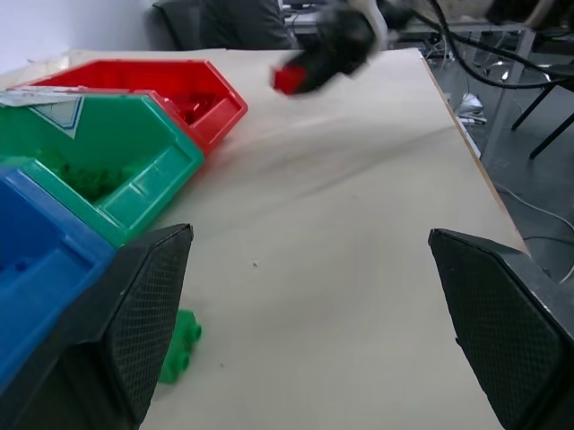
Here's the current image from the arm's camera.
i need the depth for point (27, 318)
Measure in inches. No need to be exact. 6 inches
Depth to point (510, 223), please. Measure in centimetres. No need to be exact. 25 centimetres
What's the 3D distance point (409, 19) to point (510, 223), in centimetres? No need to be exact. 20 centimetres
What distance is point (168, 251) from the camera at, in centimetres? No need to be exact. 8 centimetres
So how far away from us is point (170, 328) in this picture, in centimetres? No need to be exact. 8 centimetres
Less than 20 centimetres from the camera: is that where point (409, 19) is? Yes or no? No
